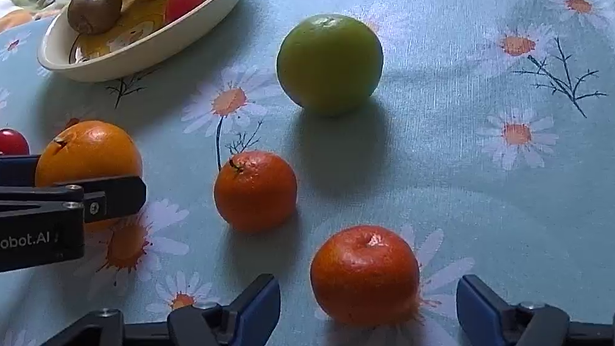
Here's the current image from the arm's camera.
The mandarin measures 3.6 cm across.
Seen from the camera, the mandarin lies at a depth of 14.0 cm.
